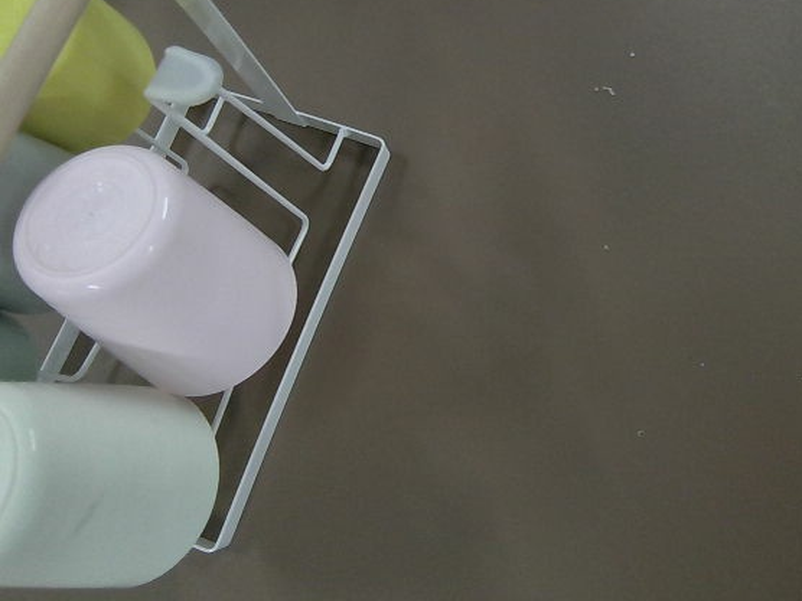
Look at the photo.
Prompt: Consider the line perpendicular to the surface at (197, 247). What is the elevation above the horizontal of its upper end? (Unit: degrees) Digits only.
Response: 7

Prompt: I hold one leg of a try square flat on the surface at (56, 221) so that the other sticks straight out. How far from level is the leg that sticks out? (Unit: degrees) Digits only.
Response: 82

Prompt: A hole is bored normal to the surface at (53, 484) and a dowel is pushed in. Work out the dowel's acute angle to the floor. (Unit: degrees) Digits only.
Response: 21

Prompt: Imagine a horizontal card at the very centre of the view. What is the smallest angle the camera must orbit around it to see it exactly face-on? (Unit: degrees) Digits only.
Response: 16

